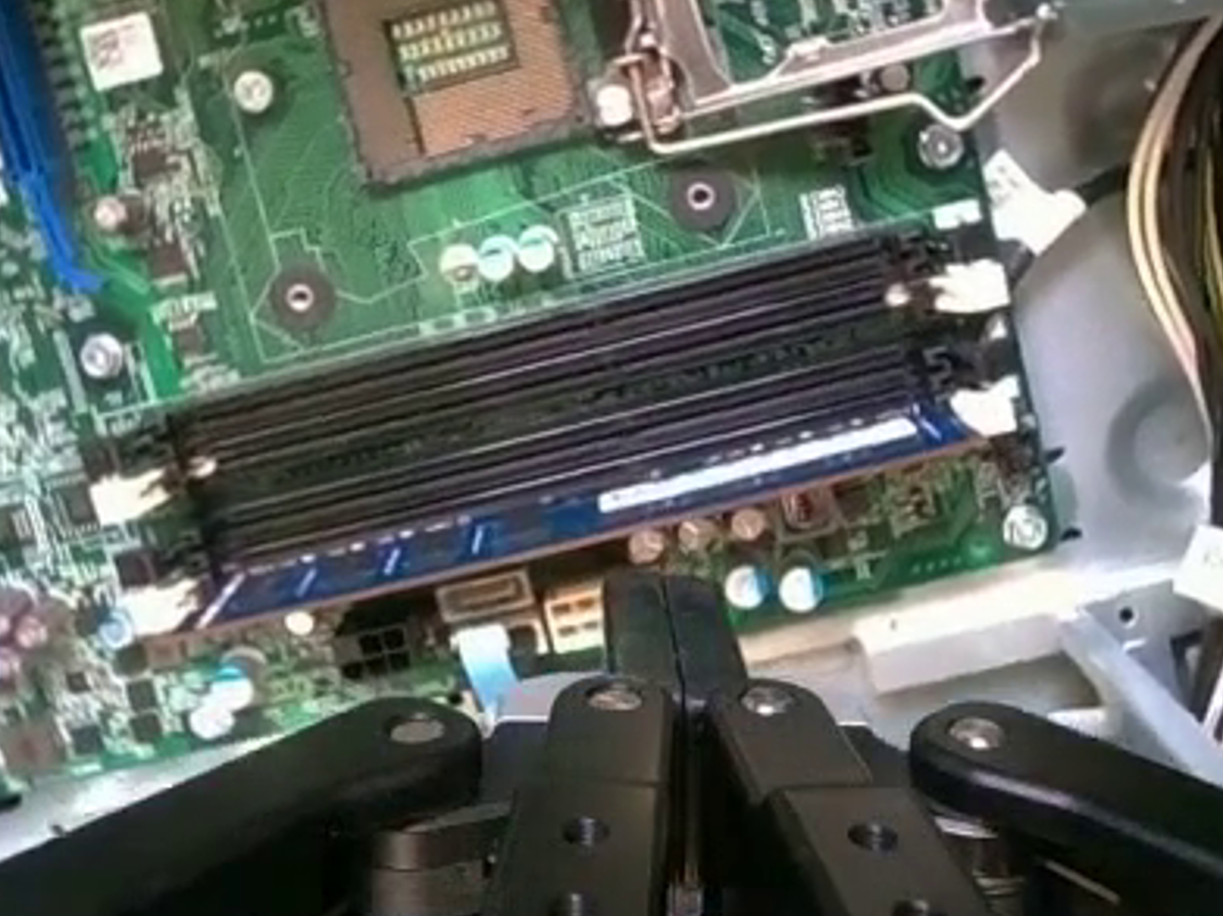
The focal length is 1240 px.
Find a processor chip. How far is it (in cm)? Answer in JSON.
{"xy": [436, 14], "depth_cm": 21.8}
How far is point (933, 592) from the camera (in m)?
0.239
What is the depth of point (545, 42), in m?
0.216
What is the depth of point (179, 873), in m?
0.089
